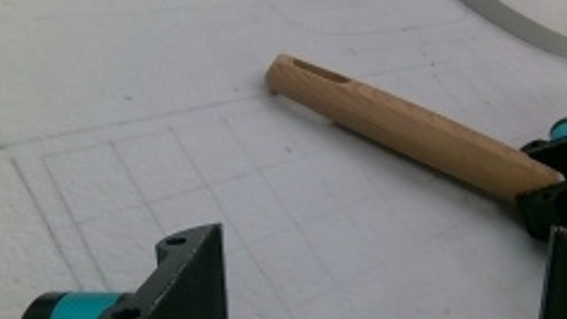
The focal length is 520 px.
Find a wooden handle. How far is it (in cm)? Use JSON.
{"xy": [379, 115], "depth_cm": 19.5}
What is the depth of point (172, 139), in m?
0.167
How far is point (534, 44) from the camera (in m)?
0.317
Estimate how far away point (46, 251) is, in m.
0.131
